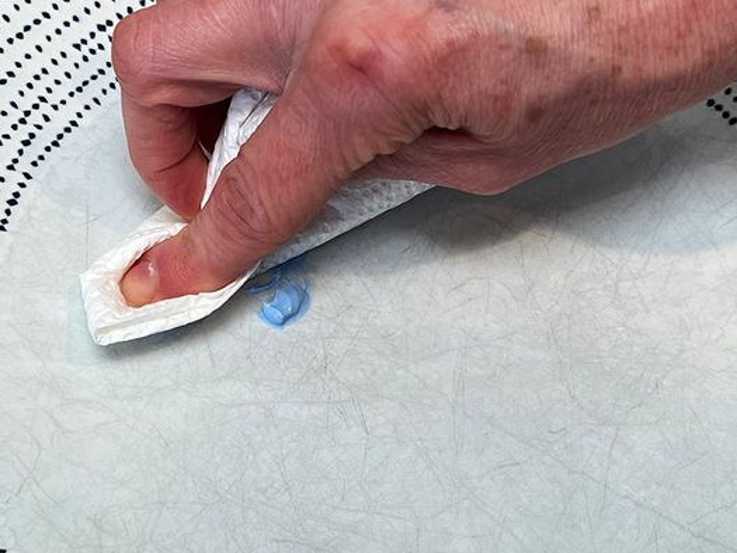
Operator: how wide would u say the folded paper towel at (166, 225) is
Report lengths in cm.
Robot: 2.7 cm
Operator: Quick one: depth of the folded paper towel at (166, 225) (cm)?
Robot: 32.9 cm
